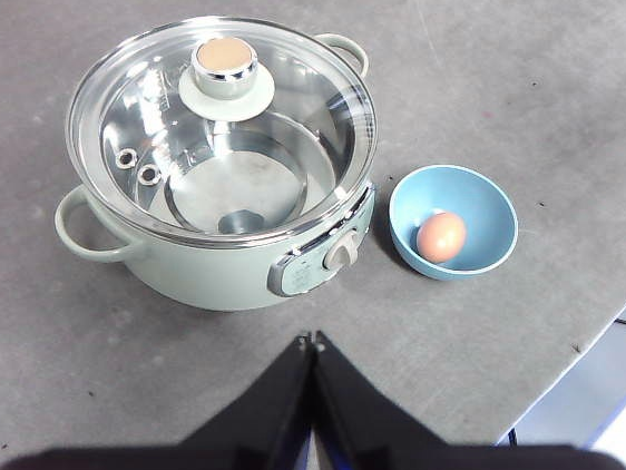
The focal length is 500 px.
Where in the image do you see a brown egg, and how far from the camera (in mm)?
[441,236], 473 mm

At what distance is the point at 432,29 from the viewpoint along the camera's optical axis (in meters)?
0.687

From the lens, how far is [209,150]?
51.0cm

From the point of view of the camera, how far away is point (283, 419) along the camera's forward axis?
0.283ft

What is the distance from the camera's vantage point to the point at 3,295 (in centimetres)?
46.4

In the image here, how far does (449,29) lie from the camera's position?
0.689m

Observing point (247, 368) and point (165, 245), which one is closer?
point (165, 245)

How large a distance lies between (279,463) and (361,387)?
0.074ft

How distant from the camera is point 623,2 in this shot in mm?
744

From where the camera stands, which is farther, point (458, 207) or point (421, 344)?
point (458, 207)

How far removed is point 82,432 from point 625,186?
603 millimetres

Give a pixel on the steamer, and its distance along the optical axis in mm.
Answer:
[226, 168], 511 mm

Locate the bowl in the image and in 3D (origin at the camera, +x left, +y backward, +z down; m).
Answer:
[494, 207], at (-0.173, -0.487, -0.026)

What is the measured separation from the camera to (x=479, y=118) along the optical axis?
61.3cm

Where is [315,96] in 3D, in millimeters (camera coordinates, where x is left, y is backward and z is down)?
(-3, -472, -129)

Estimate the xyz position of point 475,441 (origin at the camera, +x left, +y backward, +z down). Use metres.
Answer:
(-0.137, -0.427, 0.175)

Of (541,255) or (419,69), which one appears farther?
(419,69)

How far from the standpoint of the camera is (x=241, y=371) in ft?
1.456

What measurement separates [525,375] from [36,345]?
43.6 cm

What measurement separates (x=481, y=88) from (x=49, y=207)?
1.694 feet
